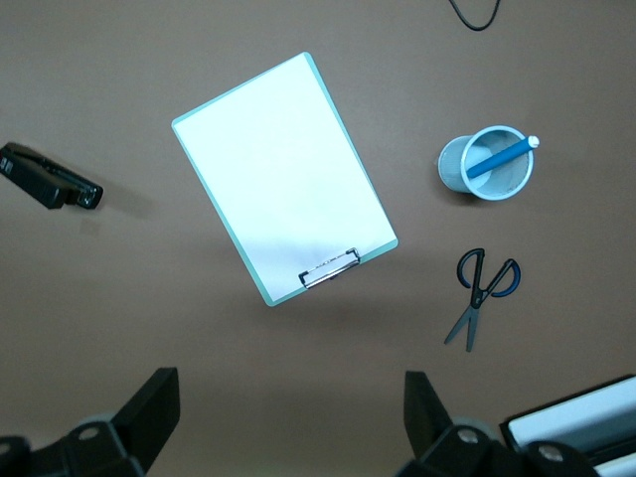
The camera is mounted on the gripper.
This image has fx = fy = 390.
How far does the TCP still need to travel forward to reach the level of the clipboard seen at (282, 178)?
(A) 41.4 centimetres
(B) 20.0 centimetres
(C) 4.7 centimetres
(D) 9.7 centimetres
(A) 41.4 centimetres
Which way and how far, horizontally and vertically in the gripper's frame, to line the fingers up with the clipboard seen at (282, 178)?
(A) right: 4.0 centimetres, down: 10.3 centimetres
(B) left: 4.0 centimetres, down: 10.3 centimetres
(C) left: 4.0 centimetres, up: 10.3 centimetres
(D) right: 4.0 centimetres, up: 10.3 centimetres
(C) left: 4.0 centimetres, up: 10.3 centimetres
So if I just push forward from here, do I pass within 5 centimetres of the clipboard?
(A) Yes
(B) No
(B) No
